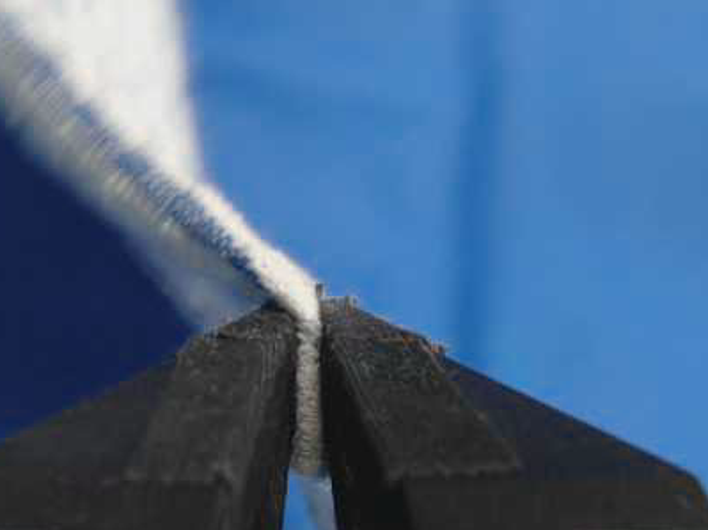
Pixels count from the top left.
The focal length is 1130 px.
far object the spot at pixel x=673, y=199 vs the spot at pixel x=20, y=300 ... the spot at pixel x=673, y=199
Euclidean distance the spot at pixel x=703, y=2 to the spot at pixel x=538, y=172 ... 0.09 m
distance camera to the spot at pixel x=703, y=2 ... 0.39 m
the spot at pixel x=401, y=80 range from camera ... 0.35 m
range to the spot at pixel x=538, y=172 ... 0.35 m
the spot at pixel x=391, y=369 z-depth ... 0.12 m
camera depth of the spot at pixel x=261, y=335 ... 0.13 m
